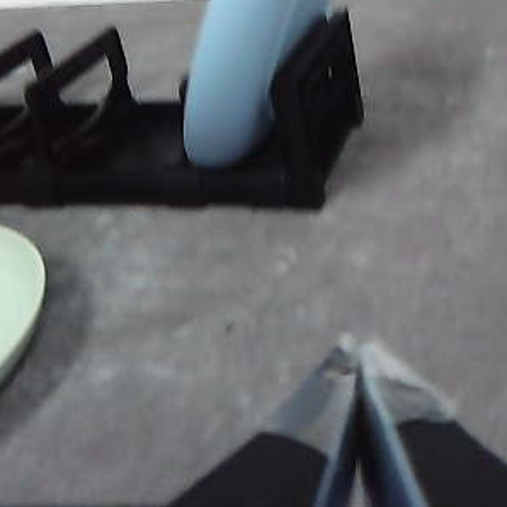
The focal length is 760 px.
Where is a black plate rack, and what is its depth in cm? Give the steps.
Position in the image: (50, 148)
Opposite edges: (82, 46), (82, 203)
Size in the image = 203 − 46 = 157 px
True size ≈ 9.9 cm
Depth = focal length × true size ÷ size in the image = 760 × 9.9 ÷ 157 = 47.9 cm
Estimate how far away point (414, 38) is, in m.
0.632
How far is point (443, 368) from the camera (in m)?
0.307
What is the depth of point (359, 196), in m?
0.431
